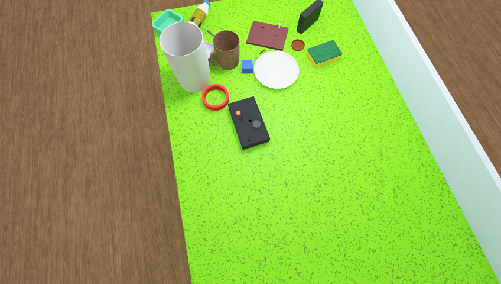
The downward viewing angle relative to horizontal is 70 deg.
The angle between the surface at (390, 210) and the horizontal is 0 deg.
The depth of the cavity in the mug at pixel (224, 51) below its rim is 10.7 cm.
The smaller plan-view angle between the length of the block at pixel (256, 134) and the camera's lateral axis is 72 deg.
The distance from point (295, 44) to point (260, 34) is 14.1 cm.
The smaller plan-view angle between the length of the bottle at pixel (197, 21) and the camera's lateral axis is 68 deg.
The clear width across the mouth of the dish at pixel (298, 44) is 4.9 cm.
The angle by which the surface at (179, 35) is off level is 90 deg.
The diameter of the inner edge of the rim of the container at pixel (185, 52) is 12.3 cm.
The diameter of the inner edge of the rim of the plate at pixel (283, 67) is 15.8 cm.
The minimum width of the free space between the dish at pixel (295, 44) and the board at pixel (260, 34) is 2.5 cm.
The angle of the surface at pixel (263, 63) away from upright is 88 deg.
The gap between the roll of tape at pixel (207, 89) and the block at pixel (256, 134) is 1.1 cm.
